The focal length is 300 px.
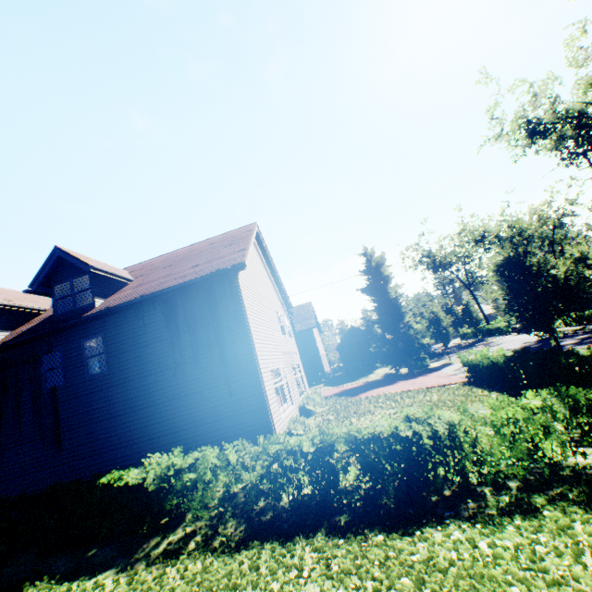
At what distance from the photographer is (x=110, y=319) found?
12406mm

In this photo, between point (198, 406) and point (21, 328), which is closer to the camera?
point (198, 406)

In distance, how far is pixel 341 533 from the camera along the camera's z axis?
5.34 metres

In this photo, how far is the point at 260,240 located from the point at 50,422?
1319 centimetres

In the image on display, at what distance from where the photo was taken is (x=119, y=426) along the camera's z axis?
11.5 metres

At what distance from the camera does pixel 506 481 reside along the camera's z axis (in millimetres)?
6055

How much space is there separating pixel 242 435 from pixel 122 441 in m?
4.81

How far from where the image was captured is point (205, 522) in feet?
20.7

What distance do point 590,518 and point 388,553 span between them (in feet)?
10.1

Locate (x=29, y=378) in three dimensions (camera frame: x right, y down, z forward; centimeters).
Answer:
(-1128, 350, 1251)

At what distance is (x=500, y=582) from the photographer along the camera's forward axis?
143 inches

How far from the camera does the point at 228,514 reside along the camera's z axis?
643cm

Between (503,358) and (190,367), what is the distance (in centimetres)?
1456

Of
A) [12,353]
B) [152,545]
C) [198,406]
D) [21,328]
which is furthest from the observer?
[21,328]

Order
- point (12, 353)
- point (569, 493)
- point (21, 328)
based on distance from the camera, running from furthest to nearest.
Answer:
point (21, 328), point (12, 353), point (569, 493)

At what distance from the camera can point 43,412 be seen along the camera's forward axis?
39.7ft

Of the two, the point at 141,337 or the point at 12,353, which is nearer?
the point at 141,337

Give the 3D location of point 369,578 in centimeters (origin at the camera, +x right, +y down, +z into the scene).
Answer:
(100, 384, 402)

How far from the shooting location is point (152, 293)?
12.0 meters

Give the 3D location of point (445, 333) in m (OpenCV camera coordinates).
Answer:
(16.67, 4.18, 33.03)

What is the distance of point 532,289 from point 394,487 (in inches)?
577

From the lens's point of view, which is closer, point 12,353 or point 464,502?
point 464,502

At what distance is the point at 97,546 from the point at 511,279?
19426mm
